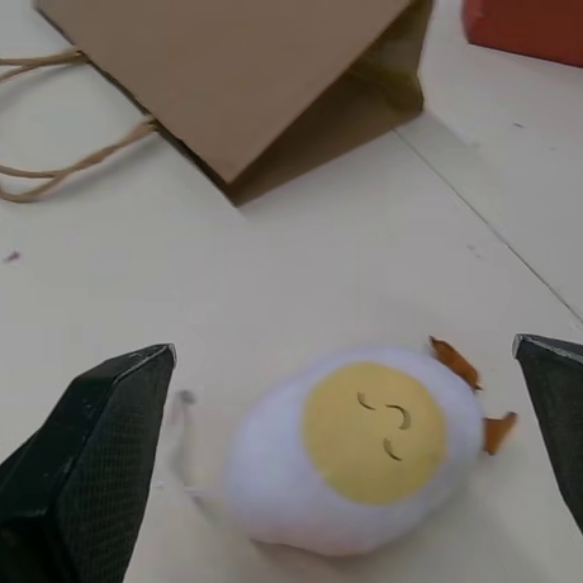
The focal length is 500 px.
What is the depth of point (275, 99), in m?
0.240
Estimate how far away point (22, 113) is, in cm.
25.7
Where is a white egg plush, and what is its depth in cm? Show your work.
Position in the image: (365, 440)
Edges: (294, 377), (421, 520)
Span in the image = sqrt((421 - 294)**2 + (520 - 377)**2) = 191 px
Physical span ~ 6.1 cm
Depth = focal length * physical span / span in the image = 500 * 6.1 / 191 = 16.0 cm
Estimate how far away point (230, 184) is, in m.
0.258
